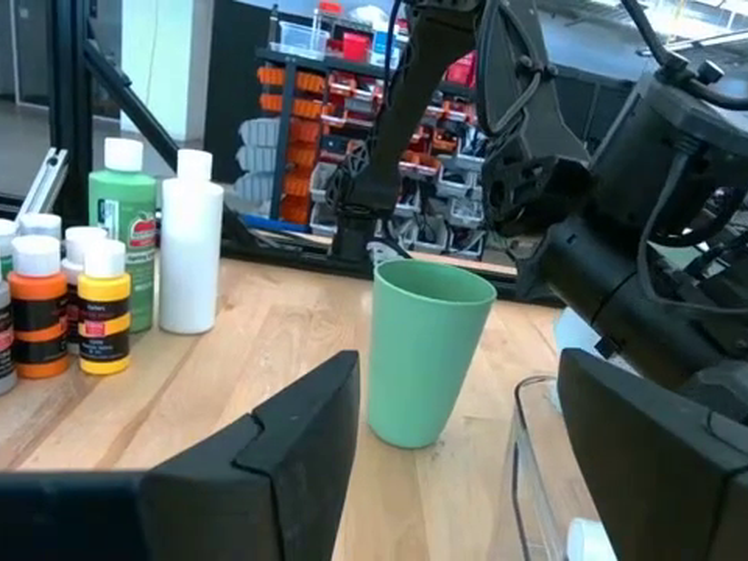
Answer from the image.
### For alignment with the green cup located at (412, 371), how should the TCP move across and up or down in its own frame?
Move the gripper 9mm to the left and 119mm down.

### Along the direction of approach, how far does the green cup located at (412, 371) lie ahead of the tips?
Estimated 203mm.

